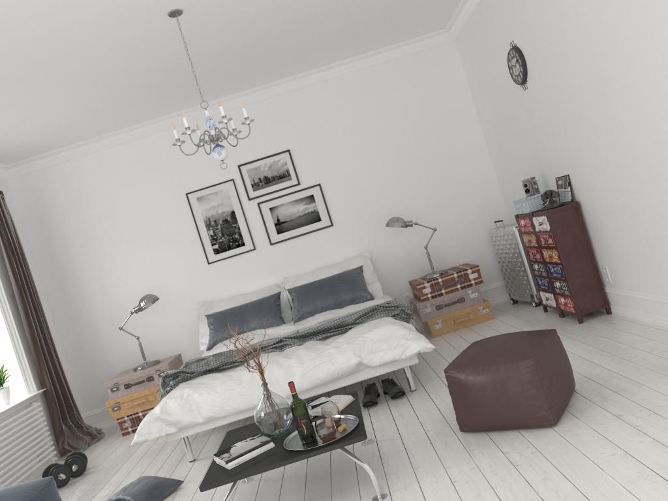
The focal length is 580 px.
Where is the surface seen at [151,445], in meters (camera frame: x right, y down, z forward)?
(-1.57, 1.68, 4.98)

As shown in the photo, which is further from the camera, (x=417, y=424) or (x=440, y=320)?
(x=440, y=320)

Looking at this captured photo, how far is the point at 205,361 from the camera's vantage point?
451cm

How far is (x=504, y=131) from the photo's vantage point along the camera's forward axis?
224 inches

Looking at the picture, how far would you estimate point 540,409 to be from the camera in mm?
2876

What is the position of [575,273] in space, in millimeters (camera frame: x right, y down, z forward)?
(1908, 178, 4567)

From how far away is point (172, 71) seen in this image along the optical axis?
5.02 meters

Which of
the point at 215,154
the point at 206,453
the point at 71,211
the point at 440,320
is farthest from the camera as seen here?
the point at 71,211

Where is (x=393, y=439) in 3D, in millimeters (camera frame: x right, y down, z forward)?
(350, 1106, 3389)

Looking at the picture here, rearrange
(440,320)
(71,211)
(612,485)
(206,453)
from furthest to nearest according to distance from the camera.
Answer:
(71,211) > (440,320) > (206,453) > (612,485)

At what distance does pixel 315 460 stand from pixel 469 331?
2.52m

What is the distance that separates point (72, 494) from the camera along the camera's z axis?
169 inches

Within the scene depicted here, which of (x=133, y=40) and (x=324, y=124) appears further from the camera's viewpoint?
(x=324, y=124)

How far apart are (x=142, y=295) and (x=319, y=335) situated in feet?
8.96

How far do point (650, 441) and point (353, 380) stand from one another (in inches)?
79.7

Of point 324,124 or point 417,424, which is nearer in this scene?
point 417,424

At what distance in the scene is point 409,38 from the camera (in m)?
6.18

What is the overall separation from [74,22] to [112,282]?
3.29m

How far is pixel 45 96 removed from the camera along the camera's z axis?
469 cm

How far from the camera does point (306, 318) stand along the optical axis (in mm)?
5662

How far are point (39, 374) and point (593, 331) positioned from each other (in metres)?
4.99

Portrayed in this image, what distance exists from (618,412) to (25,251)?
5827mm

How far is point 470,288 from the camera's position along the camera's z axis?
5.66 metres
